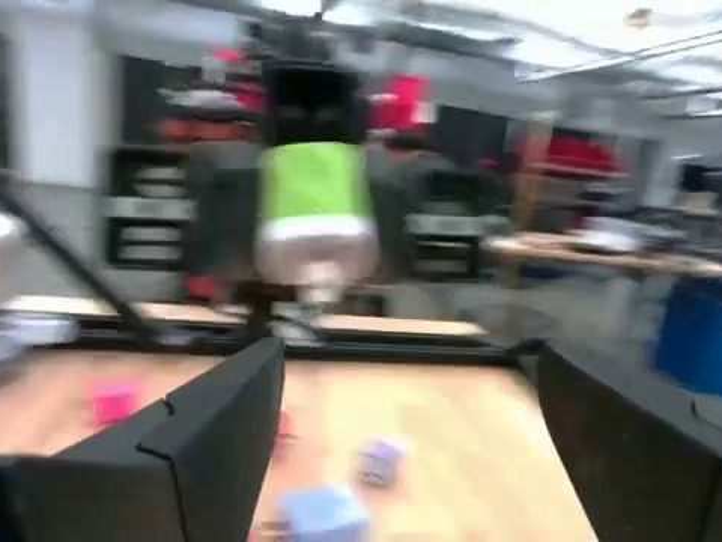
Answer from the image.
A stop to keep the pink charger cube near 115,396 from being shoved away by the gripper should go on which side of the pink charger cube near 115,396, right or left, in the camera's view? left
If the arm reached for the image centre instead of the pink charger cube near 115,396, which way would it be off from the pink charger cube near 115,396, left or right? right
